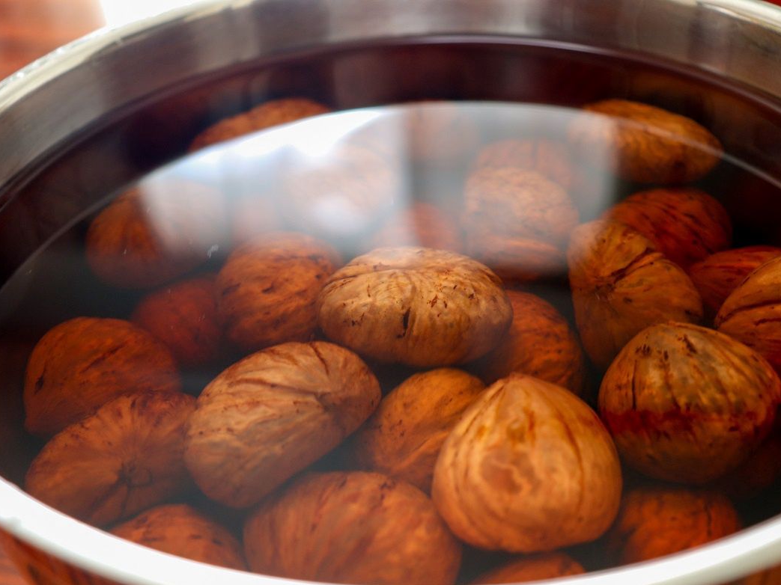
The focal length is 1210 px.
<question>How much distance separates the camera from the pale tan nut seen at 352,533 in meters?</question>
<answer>~0.191 m</answer>
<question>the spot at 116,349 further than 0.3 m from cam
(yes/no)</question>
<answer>No</answer>
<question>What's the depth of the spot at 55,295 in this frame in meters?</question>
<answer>~0.241 m</answer>
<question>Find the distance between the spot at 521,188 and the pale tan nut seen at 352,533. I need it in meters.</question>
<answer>~0.088 m</answer>
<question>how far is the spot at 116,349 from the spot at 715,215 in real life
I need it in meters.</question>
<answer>~0.120 m</answer>
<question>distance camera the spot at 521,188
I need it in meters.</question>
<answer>~0.247 m</answer>
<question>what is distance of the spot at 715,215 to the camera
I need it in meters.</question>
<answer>~0.241 m</answer>
